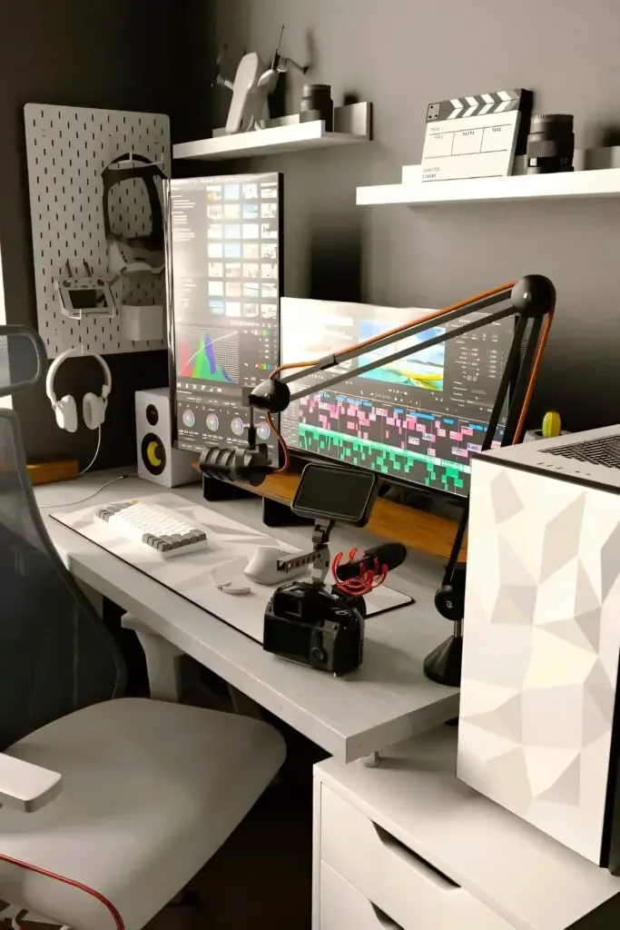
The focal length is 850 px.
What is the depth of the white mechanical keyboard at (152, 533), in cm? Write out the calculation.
Opposite edges: (107, 505), (197, 552)
Physical size parallel to the image plane ≈ 21.7 cm
Size in the image = √((197 − 107)² + (552 − 505)²) = 102 px
Depth = focal length × physical size ÷ size in the image = 850 × 21.7 ÷ 102 = 180.8 cm
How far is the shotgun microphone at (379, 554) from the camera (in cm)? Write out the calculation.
Opposite edges: (338, 567), (407, 553)
Physical size parallel to the image plane ≈ 11.0 cm
Size in the image = √((407 − 338)² + (567 − 553)²) = 70 px
Depth = focal length × physical size ÷ size in the image = 850 × 11.0 ÷ 70 = 133.6 cm
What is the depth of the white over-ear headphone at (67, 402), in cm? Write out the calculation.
Opposite edges: (74, 348), (74, 432)
Physical size parallel to the image plane ≈ 23.0 cm
Size in the image = 432 − 348 = 84 px
Depth = focal length × physical size ÷ size in the image = 850 × 23.0 ÷ 84 = 232.7 cm
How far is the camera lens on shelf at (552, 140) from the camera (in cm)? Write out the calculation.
Opposite edges: (549, 114), (549, 173)
Physical size parallel to the image plane ≈ 9.9 cm
Size in the image = 173 − 114 = 59 px
Depth = focal length × physical size ÷ size in the image = 850 × 9.9 ÷ 59 = 142.6 cm
